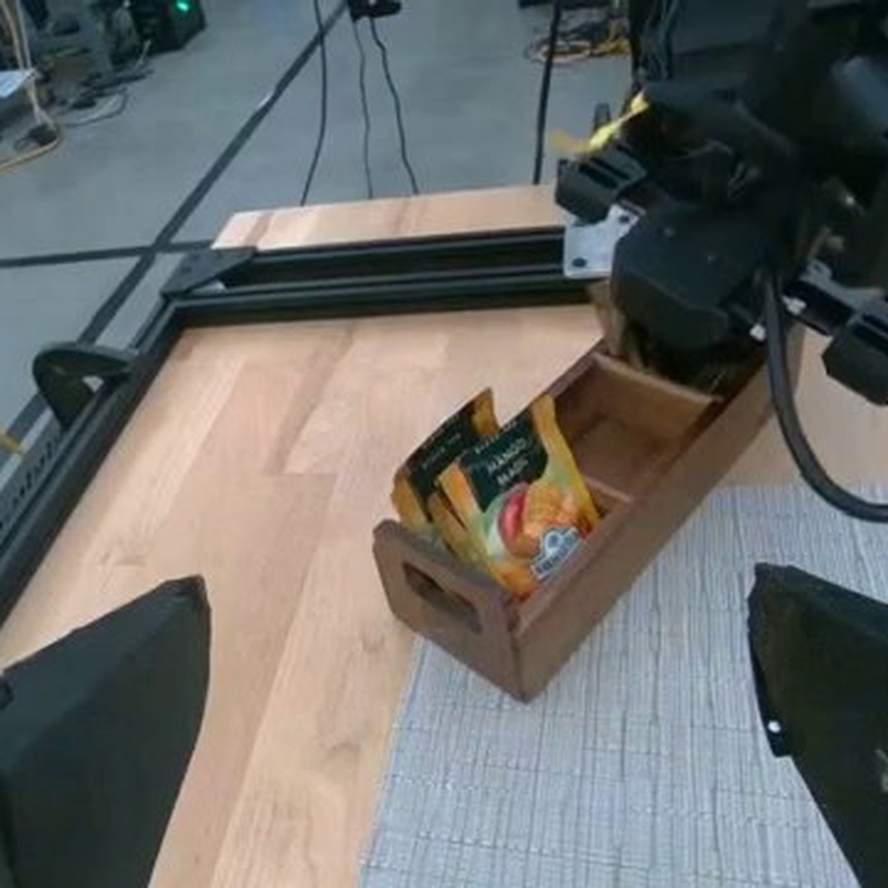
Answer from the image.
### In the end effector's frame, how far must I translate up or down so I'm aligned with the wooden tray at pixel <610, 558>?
0.101 m down

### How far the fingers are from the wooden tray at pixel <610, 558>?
0.242 m

